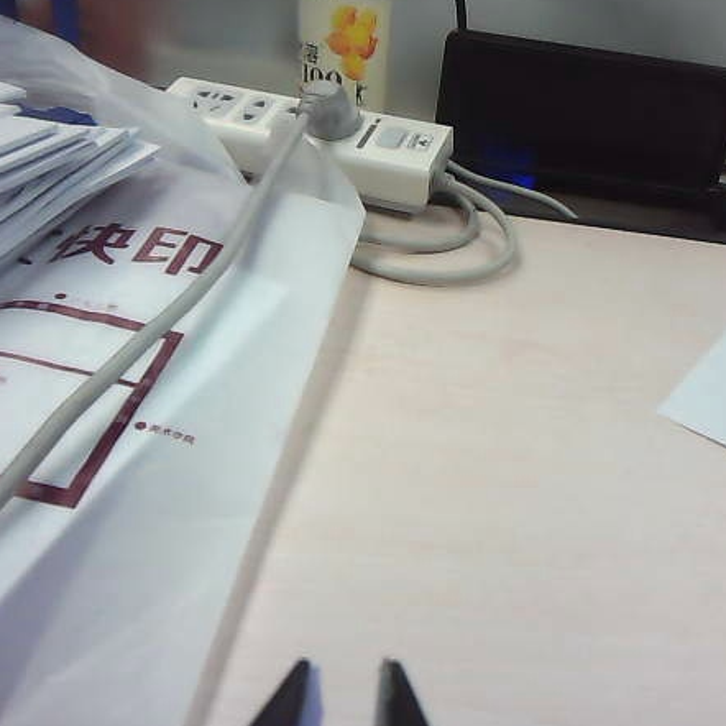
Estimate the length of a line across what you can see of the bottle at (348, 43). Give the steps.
True size ~ 5.9 cm
Edge pixels: (301, 43), (388, 43)
Size in the image = 388 - 301 = 87 px
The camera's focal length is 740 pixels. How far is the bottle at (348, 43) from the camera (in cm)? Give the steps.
Depth = focal length * true size / size in the image = 740 * 5.9 / 87 = 50.2 cm
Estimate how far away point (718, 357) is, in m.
0.395
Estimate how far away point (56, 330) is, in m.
0.295
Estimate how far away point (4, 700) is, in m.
0.198
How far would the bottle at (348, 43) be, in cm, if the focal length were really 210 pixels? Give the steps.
Depth = focal length * true size / size in the image = 210 * 5.9 / 87 = 14.2 cm
